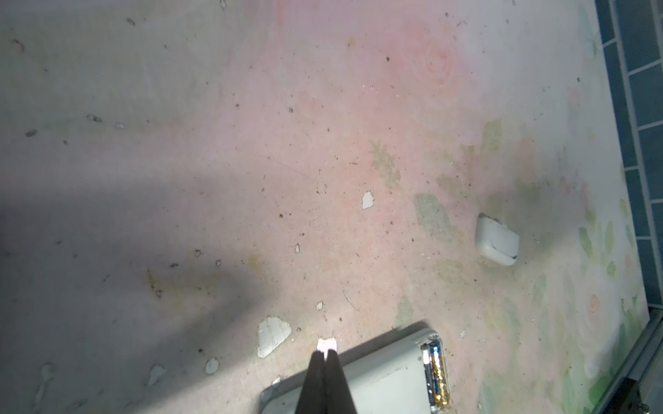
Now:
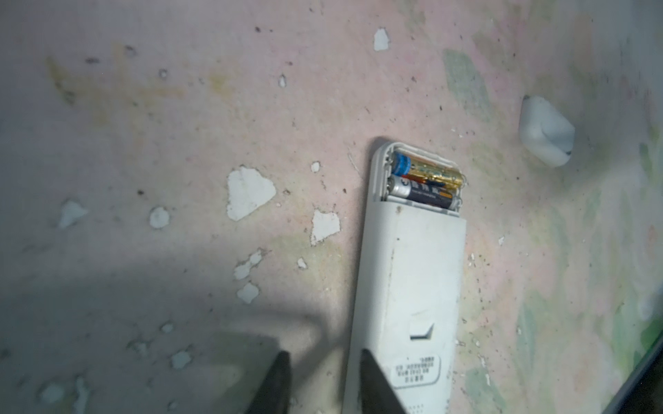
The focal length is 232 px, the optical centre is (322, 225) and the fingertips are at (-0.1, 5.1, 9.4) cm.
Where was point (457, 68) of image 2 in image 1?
[425, 206]
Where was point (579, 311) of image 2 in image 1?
[531, 380]
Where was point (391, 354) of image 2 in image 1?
out of view
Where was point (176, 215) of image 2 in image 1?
[223, 361]
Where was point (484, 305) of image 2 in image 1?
[450, 389]
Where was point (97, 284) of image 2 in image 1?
out of view
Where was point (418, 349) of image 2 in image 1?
out of view
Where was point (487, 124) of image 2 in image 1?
[449, 243]
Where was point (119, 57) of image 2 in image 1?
[191, 258]
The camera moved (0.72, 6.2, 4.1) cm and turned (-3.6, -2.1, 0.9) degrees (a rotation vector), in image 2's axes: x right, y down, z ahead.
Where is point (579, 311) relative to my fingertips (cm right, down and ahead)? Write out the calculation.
In image 1: (531, 380)
Lens distortion: small, but non-square pixels can throw off triangulation
Depth by eye ~ 19.7 cm
Right of the camera ~ 21.9 cm
Down from the camera ~ 6.7 cm
From the fingertips = (right, down, depth) - fingertips = (21.9, 6.7, 19.7) - (-0.1, 5.1, 9.4) = (22.0, 1.6, 10.3) cm
If I closed now, would that point be between the fingertips? no
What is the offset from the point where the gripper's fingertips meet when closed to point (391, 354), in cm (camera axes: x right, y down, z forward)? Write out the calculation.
In image 1: out of view, so can't triangulate
Depth by eye ~ 10.1 cm
Right of the camera ~ 3.0 cm
Down from the camera ~ 5.2 cm
From the fingertips = (right, down, depth) - fingertips = (3.0, 5.2, 10.1) - (-0.1, 5.1, 9.4) = (3.1, 0.1, 0.7) cm
If I closed now, would that point be between the fingertips? maybe
